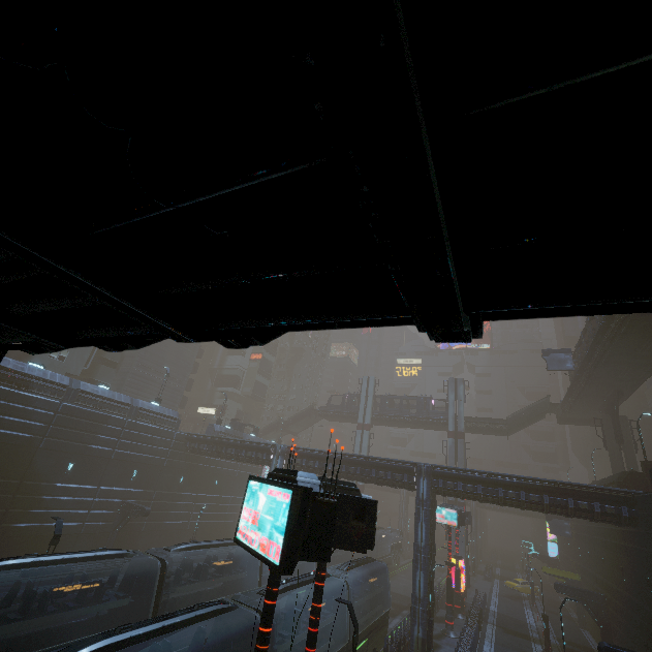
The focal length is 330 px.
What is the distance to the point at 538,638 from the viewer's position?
3023cm

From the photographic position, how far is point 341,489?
9693 millimetres

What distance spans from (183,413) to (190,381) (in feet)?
78.3

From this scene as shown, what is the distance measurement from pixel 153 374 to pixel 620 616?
175 ft

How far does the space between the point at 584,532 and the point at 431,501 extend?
2064cm

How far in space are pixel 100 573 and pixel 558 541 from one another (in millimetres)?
60086

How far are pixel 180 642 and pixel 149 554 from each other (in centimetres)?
435

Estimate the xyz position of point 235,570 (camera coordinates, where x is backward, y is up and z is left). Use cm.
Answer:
(-2238, -1673, 621)

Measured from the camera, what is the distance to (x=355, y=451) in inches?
2054

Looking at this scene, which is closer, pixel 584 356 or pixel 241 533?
pixel 241 533

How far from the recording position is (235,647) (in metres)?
12.0

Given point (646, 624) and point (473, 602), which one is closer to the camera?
point (646, 624)

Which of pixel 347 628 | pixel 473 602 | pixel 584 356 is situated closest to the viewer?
pixel 347 628

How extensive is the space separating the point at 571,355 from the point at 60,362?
188ft

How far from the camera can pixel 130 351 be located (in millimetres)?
45688

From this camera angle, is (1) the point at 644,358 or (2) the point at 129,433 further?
(2) the point at 129,433

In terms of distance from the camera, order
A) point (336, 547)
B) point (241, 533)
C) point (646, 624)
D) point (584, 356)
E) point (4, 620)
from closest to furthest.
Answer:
point (241, 533) < point (336, 547) < point (4, 620) < point (646, 624) < point (584, 356)

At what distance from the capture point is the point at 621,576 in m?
24.3

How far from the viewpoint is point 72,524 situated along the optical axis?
27.3m

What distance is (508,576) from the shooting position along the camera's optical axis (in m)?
58.9

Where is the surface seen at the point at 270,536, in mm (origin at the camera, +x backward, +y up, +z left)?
(-6868, -4417, 1171)

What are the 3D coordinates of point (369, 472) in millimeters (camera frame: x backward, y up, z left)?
(-27484, -12299, -3591)

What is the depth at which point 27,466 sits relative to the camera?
25.1 meters
